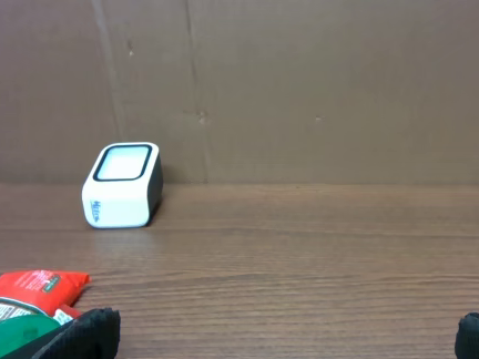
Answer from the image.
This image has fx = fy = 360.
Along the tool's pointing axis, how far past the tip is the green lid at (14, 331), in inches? 3.9 in
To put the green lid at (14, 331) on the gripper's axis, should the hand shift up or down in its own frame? down
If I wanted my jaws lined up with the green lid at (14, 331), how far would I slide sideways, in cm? 17.4 cm to the left
